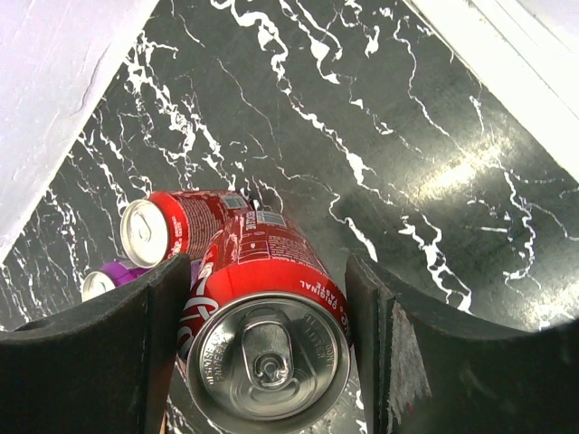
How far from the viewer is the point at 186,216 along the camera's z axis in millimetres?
278

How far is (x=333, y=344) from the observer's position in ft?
0.39

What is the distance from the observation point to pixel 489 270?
26.6 cm

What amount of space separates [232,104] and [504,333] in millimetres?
344

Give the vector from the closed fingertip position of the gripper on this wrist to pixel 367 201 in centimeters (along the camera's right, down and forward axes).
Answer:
(7.5, -3.3, 15.7)

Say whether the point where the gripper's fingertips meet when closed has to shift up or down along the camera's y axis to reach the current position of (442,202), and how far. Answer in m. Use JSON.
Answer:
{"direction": "up", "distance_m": 0.030}

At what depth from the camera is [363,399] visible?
0.396 feet

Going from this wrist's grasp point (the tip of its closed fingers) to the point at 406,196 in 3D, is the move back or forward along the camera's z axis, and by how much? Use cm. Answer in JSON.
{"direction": "forward", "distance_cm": 14.1}

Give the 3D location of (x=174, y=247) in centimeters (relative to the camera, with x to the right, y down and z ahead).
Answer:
(-8.8, 2.0, 27.0)

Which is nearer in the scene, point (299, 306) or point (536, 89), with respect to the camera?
point (299, 306)

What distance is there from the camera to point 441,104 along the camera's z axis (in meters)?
0.27

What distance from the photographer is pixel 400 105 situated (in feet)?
0.94

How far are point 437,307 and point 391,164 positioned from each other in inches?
8.71

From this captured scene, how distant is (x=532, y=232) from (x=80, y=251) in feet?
1.80

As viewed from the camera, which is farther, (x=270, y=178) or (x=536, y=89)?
(x=270, y=178)

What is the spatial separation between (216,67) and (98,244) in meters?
0.30

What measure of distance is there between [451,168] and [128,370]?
26.0cm

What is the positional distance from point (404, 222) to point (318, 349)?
0.648 ft

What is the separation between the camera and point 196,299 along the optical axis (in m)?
0.12

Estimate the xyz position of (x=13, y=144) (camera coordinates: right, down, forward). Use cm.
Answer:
(-36.4, -10.0, 46.2)

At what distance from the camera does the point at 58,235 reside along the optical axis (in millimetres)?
540

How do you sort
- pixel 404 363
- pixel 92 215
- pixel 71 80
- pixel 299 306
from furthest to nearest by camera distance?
pixel 92 215 → pixel 71 80 → pixel 299 306 → pixel 404 363

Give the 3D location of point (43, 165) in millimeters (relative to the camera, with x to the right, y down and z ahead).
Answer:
(-361, -80, 516)

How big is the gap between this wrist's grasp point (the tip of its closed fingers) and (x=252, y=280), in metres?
0.03

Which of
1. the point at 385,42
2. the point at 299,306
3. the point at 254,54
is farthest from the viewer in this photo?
the point at 254,54

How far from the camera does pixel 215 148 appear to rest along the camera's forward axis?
14.96 inches
